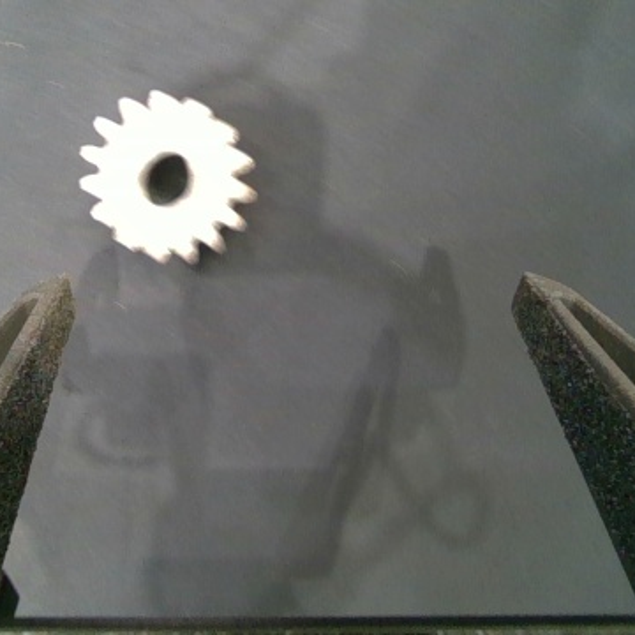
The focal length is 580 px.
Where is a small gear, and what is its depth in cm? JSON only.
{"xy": [168, 187], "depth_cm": 15.6}
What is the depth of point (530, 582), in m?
0.220
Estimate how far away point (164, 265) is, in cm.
18.1
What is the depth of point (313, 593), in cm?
21.9
